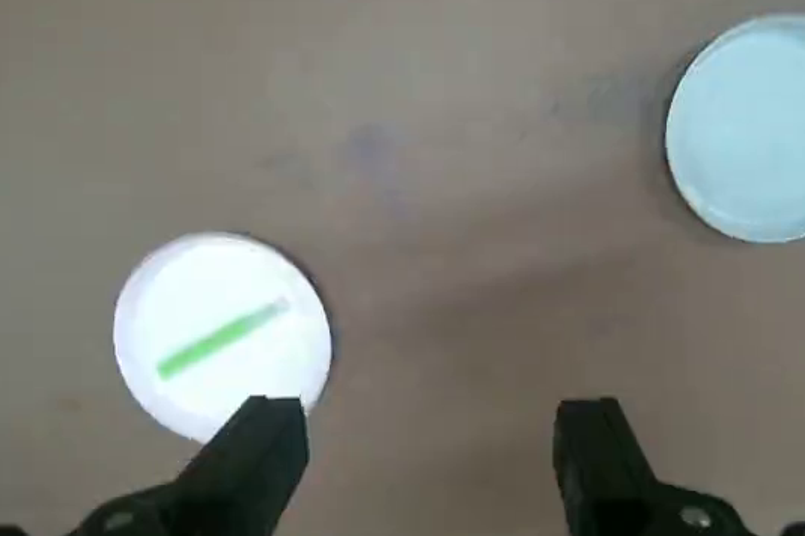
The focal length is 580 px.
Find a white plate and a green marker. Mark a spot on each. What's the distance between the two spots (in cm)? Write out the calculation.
White plate: at (157, 390), depth ≈ 50.8 cm
Green marker: at (220, 336), depth ≈ 50.4 cm
Difference across the image ≈ 7.6 cm
Depth difference = 50.8 - 50.4 = 0.4 cm
Distance = sqrt(difference across the image^2 + depth difference^2) = sqrt(7.6^2 + 0.4^2) = 7.6 cm
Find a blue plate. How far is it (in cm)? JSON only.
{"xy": [778, 128], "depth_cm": 49.0}
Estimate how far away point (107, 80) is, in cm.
48.0
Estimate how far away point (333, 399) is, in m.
0.52
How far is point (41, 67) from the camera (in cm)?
47.7
